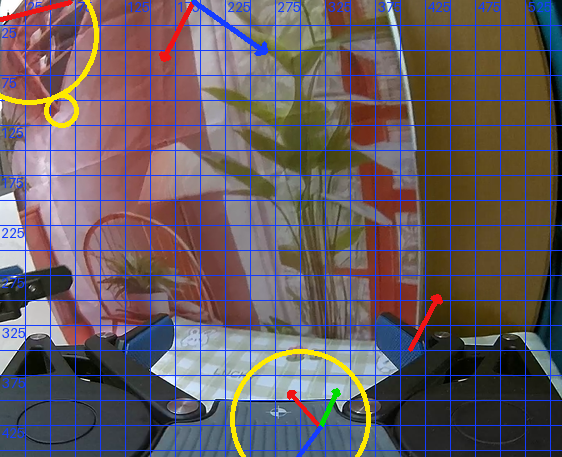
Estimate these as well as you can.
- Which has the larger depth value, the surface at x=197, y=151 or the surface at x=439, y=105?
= surface at x=197, y=151
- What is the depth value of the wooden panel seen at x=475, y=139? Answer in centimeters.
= 51
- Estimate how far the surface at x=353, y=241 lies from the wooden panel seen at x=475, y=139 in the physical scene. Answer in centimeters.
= 34
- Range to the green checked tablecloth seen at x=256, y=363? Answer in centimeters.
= 62
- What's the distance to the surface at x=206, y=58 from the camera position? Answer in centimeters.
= 56
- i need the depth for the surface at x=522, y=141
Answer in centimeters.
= 46
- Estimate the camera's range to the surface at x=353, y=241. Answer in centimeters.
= 62
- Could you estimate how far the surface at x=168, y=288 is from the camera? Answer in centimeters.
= 82
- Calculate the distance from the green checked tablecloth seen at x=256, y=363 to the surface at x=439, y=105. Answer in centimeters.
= 66
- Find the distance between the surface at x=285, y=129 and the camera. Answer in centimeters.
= 58
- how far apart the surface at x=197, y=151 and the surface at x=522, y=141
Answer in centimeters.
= 68
